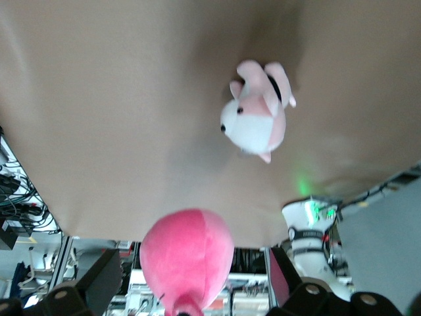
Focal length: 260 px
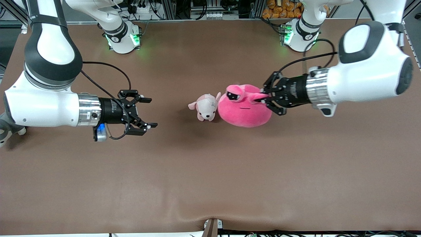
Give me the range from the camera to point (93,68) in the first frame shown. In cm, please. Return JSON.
{"result_cm": 49.6}

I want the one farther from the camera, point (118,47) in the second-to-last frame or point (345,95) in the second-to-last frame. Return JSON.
{"result": "point (345,95) in the second-to-last frame"}

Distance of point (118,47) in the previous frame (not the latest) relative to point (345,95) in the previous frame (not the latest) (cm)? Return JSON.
{"result_cm": 47.8}

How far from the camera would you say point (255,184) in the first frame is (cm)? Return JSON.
{"result_cm": 89.3}

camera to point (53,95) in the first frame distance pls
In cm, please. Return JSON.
{"result_cm": 55.2}

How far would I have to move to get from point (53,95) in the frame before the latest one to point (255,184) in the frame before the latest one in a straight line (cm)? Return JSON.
{"result_cm": 64.6}

